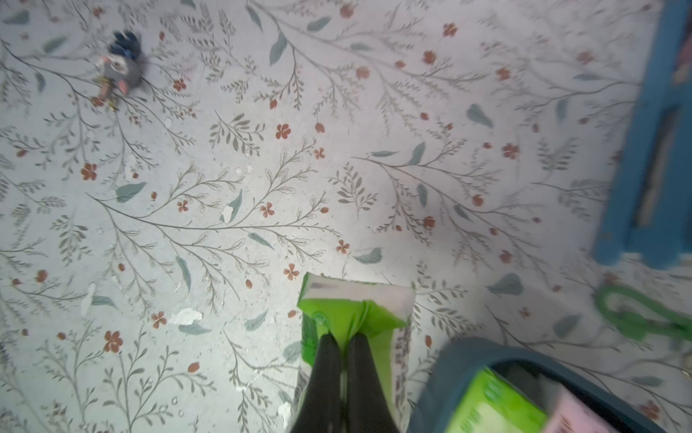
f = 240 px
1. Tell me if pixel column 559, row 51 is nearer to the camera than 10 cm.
Nope.
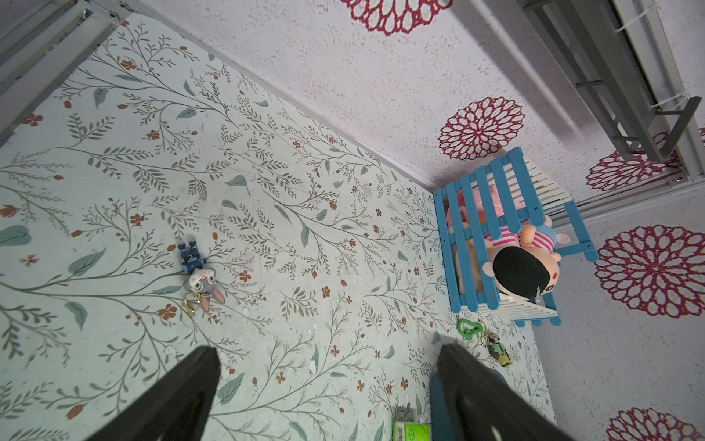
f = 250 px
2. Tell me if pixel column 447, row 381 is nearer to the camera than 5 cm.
Nope.
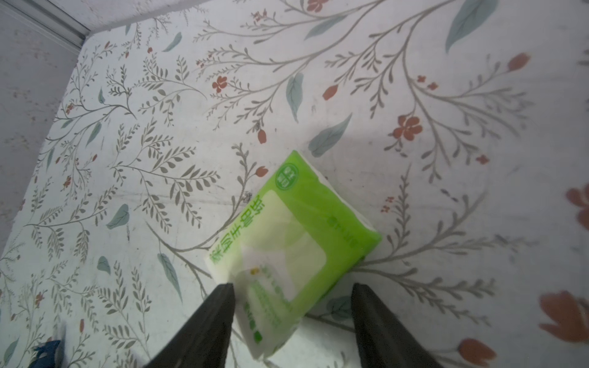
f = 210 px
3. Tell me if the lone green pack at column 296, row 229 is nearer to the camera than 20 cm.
Yep.
